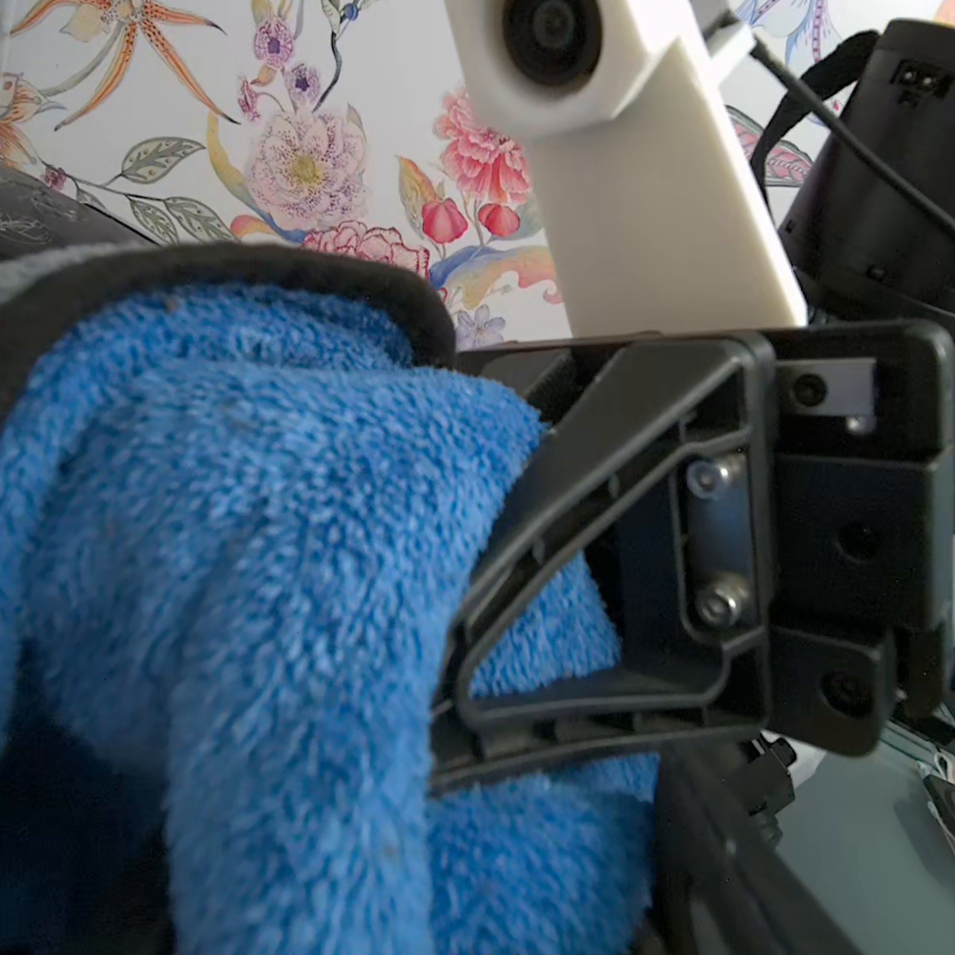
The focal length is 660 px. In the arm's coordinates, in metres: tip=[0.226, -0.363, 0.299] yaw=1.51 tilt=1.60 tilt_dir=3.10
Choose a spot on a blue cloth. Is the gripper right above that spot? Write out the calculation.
Blue cloth: at (243, 488)
Spot straight below the gripper: (461, 784)
Offset right in the image ≈ -0.042 m
Offset up in the image ≈ -0.009 m, ignoring height (the point only appears above the landing spot because of the viewpoint)
Image right, in the arm's axes = (cos(yaw), sin(yaw)) = (cos(1.51), sin(1.51)) = (0.061, 0.998)
Image up, in the arm's axes = (-sin(yaw), cos(yaw)) = (-0.998, 0.061)
Move = offset right × image right + offset up × image up = -0.042 × (0.061, 0.998) + (-0.009) × (-0.998, 0.061) = (0.006, -0.042) m
Target = tip + move = (0.226, -0.363) + (0.006, -0.042) = (0.232, -0.405) m
Distance to move = √(0.006² + (-0.042)²) = 0.042 m
Lined up (within 0.02 m)? 0.042 ≥ 0.02, so no
